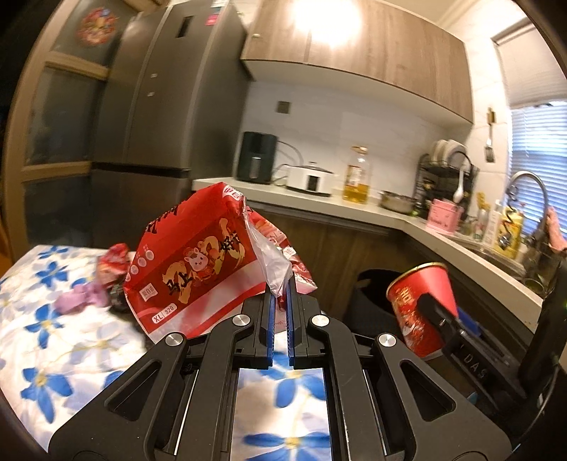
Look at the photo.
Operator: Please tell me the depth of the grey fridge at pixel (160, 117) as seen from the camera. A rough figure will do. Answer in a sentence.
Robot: It's about 0.75 m away.
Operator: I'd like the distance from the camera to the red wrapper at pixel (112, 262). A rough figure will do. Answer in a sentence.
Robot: The depth is 0.28 m.
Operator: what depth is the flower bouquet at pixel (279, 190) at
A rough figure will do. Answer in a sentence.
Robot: The camera can't see the flower bouquet from here.
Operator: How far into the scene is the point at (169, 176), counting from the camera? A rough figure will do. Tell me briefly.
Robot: Somewhere near 0.82 m.
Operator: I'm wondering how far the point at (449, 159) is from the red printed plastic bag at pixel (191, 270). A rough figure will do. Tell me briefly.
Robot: 1.39 m
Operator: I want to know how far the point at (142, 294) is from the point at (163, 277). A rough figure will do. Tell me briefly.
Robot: Just about 0.03 m.
